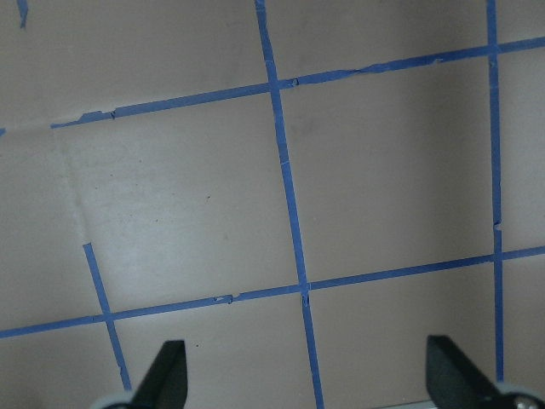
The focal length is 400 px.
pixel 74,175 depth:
452 mm
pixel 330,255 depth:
479 mm
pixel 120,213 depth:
464 mm
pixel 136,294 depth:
488 mm
